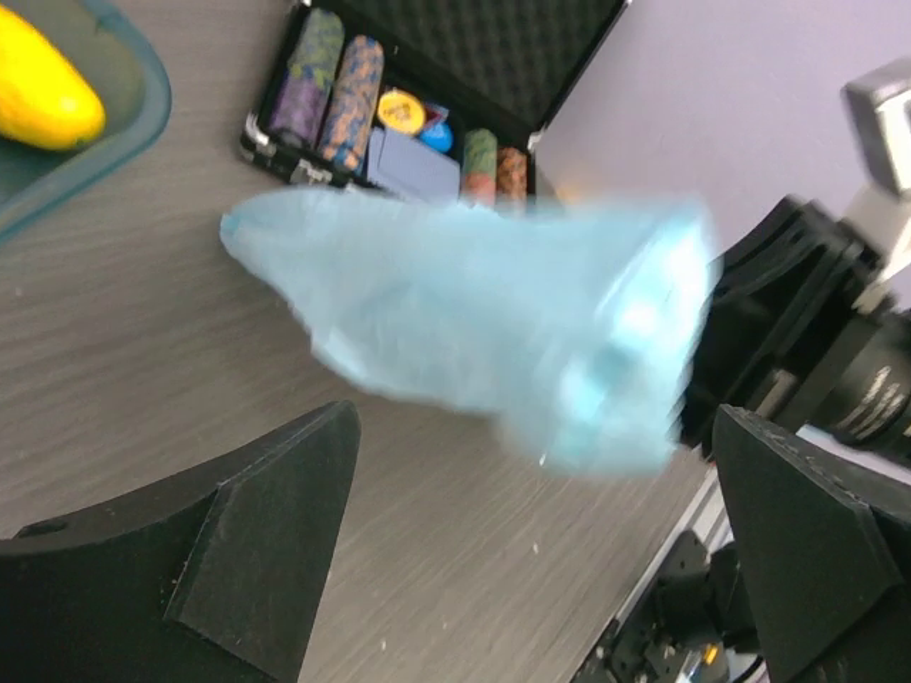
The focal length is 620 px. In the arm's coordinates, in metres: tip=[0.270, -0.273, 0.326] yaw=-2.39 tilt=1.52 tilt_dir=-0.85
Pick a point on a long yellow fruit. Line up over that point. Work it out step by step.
Long yellow fruit: pixel (14, 84)
Spot straight below the gripper: (190, 633)
Error right in the picture: about -0.200 m
Error up in the picture: about 0.266 m
Picture right, in the arm's axes = (cos(yaw), sin(yaw)) = (cos(-2.39), sin(-2.39)) = (-0.731, -0.683)
Picture up, in the arm's axes = (-sin(yaw), cos(yaw)) = (0.683, -0.731)
Move = error right * picture right + error up * picture up = -0.200 * (-0.731, -0.683) + 0.266 * (0.683, -0.731) = (0.328, -0.058) m
Target = tip + move = (0.270, -0.273) + (0.328, -0.058) = (0.598, -0.331) m
Length of the move = sqrt(0.328^2 + (-0.058)^2) = 0.333 m
Lined up before moving (within 0.02 m)? 0.333 >= 0.02, so no
